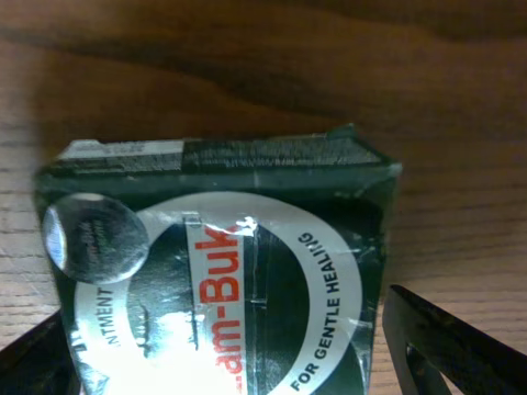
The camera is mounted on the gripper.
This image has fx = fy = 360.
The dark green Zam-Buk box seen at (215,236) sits 4.5 cm from the gripper's fingertips.
